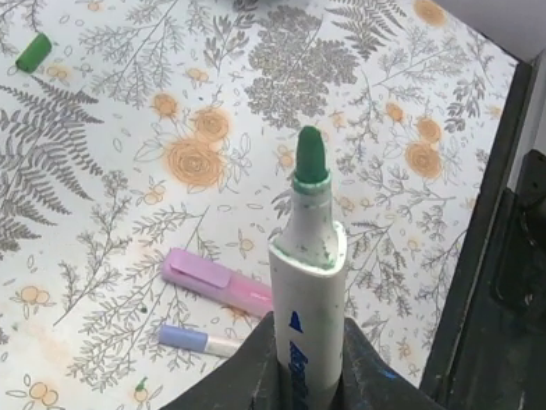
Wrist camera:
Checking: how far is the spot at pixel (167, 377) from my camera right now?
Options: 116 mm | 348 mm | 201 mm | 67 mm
348 mm

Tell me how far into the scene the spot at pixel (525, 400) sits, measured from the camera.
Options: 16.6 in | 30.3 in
16.6 in

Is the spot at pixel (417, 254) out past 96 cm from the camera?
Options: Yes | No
No

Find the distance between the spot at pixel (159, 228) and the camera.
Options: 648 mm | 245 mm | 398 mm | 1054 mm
398 mm

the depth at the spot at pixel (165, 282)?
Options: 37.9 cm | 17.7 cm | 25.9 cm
37.9 cm

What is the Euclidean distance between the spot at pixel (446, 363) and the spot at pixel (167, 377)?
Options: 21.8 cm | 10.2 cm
21.8 cm

